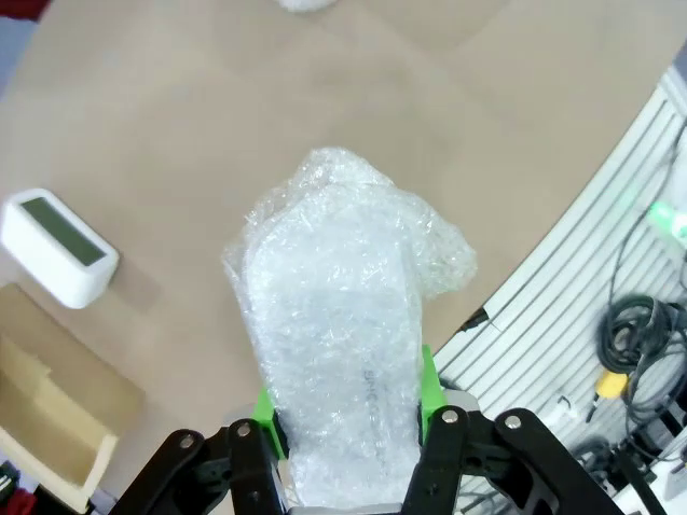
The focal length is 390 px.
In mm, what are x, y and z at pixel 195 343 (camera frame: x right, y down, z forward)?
(-163, 94, 404)

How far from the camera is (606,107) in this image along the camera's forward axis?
12.75 inches

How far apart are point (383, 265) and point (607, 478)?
2.877ft

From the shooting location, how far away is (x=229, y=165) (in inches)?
13.67

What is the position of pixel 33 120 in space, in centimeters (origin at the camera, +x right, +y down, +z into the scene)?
(-35.0, -15.7, 32.4)

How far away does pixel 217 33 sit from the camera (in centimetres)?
30.8

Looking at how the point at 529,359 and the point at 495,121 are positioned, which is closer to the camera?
the point at 495,121

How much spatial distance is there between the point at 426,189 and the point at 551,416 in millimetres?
477

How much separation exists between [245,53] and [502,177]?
26.6cm

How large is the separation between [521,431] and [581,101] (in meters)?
0.363

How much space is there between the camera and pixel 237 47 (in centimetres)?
31.4

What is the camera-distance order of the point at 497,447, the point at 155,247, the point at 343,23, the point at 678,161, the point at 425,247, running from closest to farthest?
the point at 497,447, the point at 425,247, the point at 343,23, the point at 155,247, the point at 678,161

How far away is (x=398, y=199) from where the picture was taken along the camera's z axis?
12.1 centimetres

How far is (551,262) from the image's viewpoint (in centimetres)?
51.3

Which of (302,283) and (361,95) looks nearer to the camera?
(302,283)

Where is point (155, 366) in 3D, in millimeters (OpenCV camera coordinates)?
(-222, 128, 415)

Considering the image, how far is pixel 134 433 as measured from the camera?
451mm

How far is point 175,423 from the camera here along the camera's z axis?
0.442 m

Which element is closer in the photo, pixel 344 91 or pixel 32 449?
pixel 344 91

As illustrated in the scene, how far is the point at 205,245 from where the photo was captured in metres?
0.371

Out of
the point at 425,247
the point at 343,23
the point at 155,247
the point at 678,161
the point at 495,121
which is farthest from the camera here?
the point at 678,161

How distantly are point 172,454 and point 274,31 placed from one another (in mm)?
337

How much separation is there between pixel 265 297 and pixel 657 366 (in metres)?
0.812
